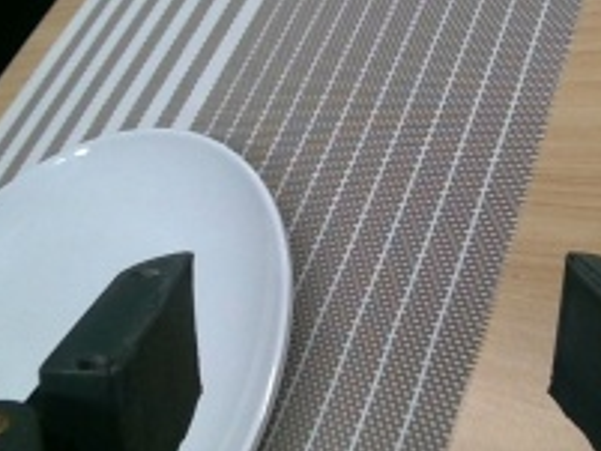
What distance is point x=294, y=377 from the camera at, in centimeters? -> Its depth is about 19 centimeters.
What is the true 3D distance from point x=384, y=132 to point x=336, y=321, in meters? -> Approximately 0.07 meters.
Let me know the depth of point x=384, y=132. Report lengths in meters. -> The depth is 0.23 meters.
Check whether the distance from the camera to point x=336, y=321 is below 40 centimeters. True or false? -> True
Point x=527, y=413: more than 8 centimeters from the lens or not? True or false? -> True
